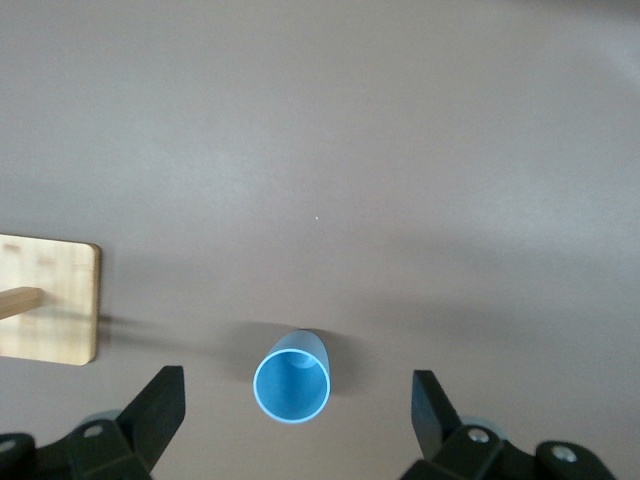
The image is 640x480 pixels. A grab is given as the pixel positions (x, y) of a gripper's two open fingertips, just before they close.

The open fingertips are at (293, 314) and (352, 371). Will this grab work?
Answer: No

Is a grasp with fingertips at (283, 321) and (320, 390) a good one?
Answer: No

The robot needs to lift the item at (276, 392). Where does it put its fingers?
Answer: [[254, 364], [334, 384]]

